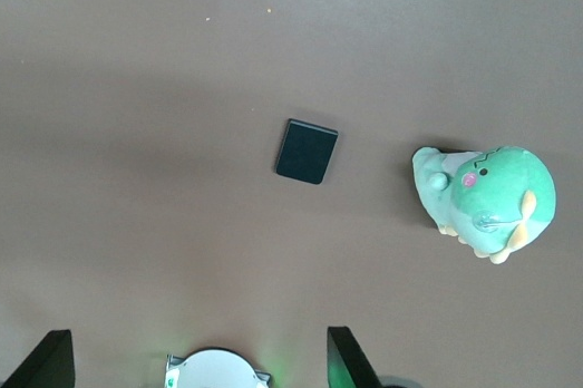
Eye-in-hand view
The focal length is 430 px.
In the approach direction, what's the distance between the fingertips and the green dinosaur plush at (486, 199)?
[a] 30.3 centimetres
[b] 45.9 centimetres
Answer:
[a]
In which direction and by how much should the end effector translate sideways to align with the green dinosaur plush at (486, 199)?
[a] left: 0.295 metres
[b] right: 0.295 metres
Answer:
[b]
